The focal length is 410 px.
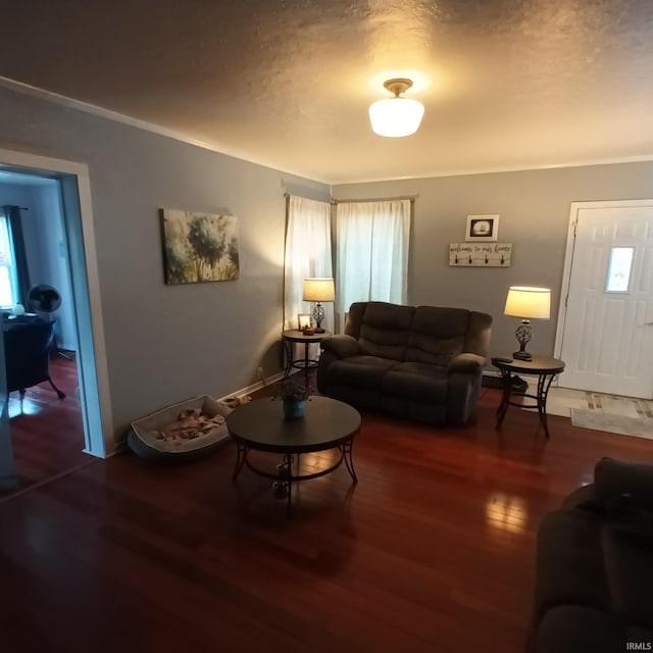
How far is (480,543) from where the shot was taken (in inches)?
85.4

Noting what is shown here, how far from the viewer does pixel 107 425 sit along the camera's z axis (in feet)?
9.83

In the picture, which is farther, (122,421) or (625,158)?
(625,158)

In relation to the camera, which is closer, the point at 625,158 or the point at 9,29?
the point at 9,29

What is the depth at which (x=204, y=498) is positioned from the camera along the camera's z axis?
2533mm

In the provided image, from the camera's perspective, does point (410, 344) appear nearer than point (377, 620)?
No

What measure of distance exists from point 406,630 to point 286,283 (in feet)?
12.0

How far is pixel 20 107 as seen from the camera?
2371 mm

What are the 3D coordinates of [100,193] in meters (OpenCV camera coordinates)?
(-1.54, -0.91, 2.82)

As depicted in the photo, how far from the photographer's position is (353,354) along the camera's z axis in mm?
4309

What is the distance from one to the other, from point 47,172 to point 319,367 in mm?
2682

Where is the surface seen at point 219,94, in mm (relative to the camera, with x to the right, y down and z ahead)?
(-638, -1389, 2473)

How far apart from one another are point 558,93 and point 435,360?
2.41 metres

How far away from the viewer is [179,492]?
2.59m

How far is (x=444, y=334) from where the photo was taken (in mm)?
4125

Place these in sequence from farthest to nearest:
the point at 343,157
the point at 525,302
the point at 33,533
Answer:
1. the point at 343,157
2. the point at 525,302
3. the point at 33,533

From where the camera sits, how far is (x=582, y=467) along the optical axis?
296 cm

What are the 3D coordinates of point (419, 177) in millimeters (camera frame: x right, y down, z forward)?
(1153, -1845, 5102)

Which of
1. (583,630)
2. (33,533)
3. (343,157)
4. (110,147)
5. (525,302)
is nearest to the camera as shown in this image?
(583,630)

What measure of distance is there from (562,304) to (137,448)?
14.4 feet

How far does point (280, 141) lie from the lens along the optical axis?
3.53 m

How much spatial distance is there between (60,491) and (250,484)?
1.18 metres

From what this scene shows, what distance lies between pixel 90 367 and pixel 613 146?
183 inches
